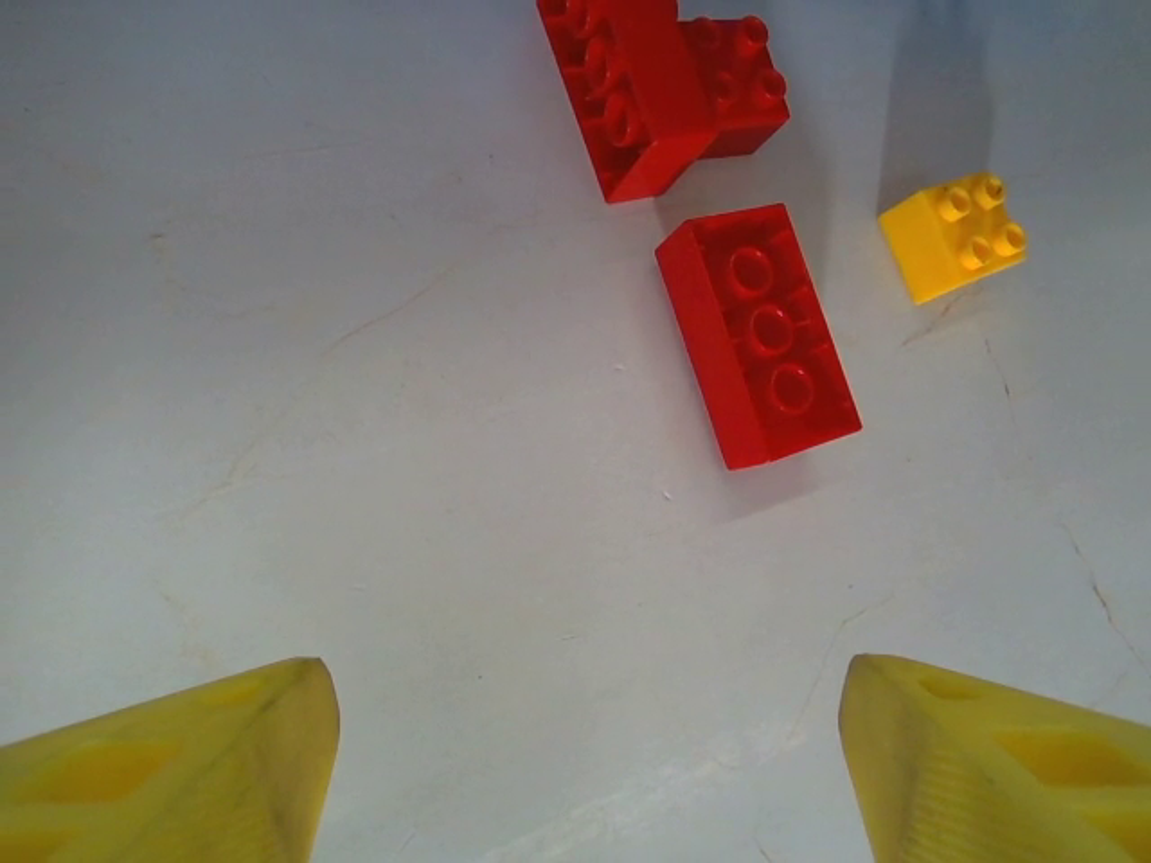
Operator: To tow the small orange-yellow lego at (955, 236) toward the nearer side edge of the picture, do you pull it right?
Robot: Yes.
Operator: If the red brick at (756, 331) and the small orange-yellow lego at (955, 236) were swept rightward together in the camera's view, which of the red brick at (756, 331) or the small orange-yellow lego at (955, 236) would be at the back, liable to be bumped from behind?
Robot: The red brick.
